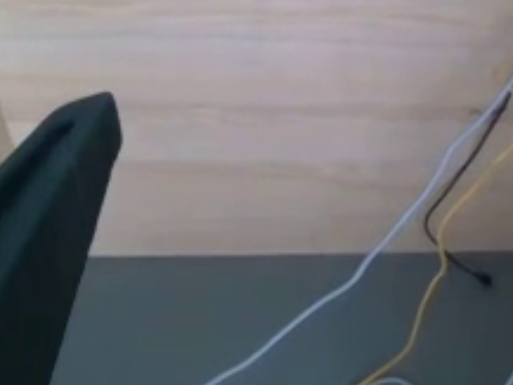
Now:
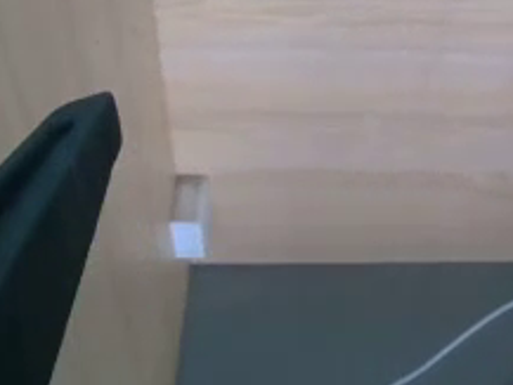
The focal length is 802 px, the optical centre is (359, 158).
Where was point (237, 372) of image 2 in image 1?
[86, 359]
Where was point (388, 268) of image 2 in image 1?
[253, 258]
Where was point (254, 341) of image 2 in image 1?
[107, 329]
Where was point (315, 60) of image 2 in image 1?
[136, 48]
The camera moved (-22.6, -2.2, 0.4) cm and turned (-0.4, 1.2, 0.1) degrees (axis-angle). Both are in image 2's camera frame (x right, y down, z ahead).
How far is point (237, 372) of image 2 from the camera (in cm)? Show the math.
In image 1: (86, 359)
Lens distortion: small
Without the rotation = (86, 359) rotated by (0.4, -1.2, -0.1) degrees = (68, 355)
Shift in x = 68 − 237 = -169 px
Pixels from centre = 68 − 359 = -291 px
Depth = (focal length × move right − pixels from centre × move ahead) ÷ shift = (802 × (-22.6) − (-291) × 0.4) ÷ (-169) = (-18125.2 − (-116.4)) ÷ (-169) = -18008.8 ÷ (-169) = 106.6 cm
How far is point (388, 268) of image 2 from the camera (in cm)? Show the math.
In image 1: (253, 258)
Lens distortion: small
Without the rotation = (253, 258) rotated by (0.4, -1.2, -0.1) degrees = (236, 253)
Shift in x = 236 − 388 = -152 px
Pixels from centre = 236 − 359 = -123 px
Depth = (focal length × move right − pixels from centre × move ahead) ÷ shift = (802 × (-22.6) − (-123) × 0.4) ÷ (-152) = (-18125.2 − (-49.2)) ÷ (-152) = -18076 ÷ (-152) = 118.9 cm
